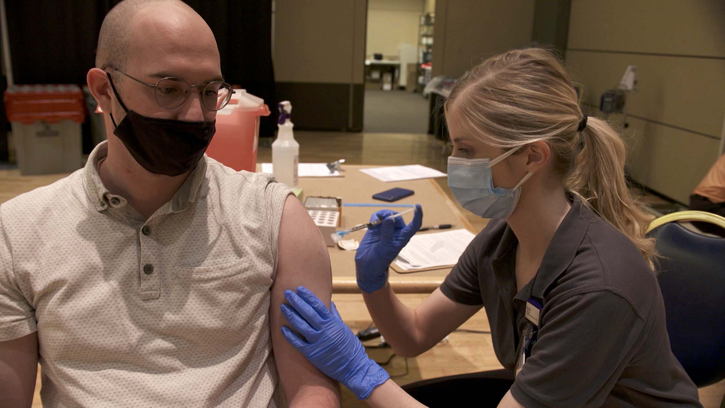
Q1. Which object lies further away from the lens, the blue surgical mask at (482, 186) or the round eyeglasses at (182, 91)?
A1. blue surgical mask

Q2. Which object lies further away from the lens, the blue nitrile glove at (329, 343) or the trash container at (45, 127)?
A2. trash container

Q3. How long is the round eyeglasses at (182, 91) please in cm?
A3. 16.9

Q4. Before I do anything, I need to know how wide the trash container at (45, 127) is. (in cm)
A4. 40.8

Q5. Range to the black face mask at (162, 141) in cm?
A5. 102.8

